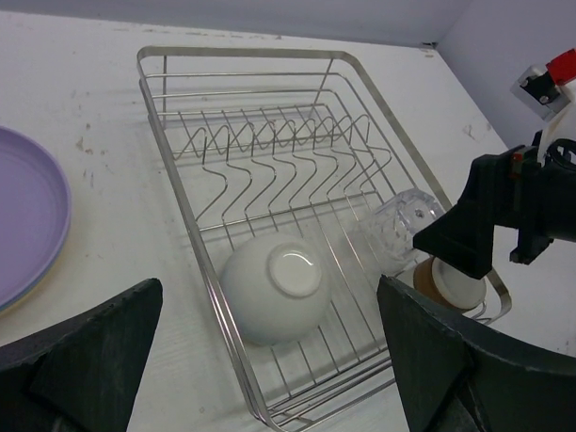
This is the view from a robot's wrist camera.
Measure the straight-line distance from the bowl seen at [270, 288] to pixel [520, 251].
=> I get 0.213 m.
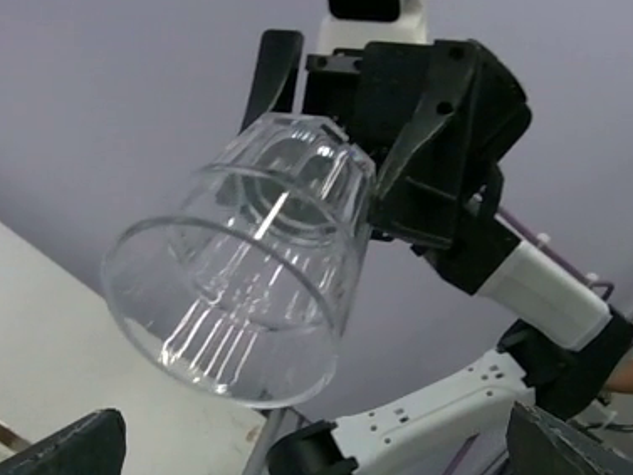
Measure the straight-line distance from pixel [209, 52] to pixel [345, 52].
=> I get 0.518 m.
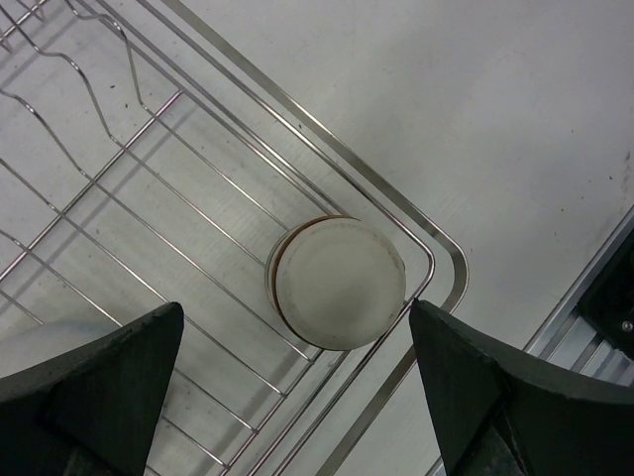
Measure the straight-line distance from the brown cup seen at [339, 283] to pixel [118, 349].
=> I get 0.107 m.
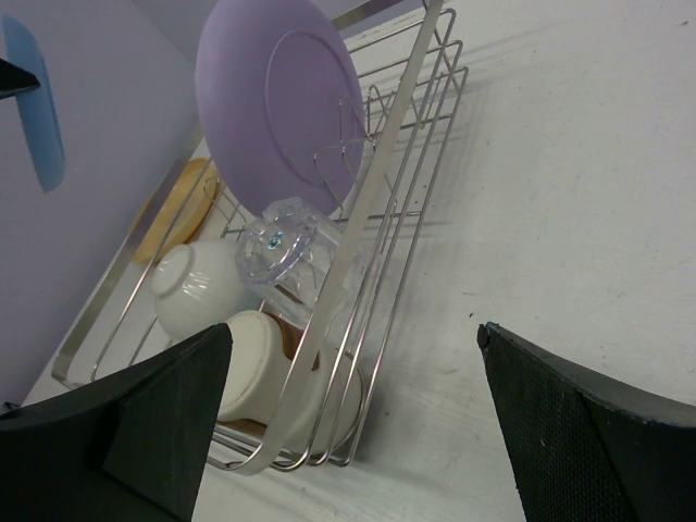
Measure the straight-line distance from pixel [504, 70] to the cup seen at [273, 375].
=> I get 0.363 m.
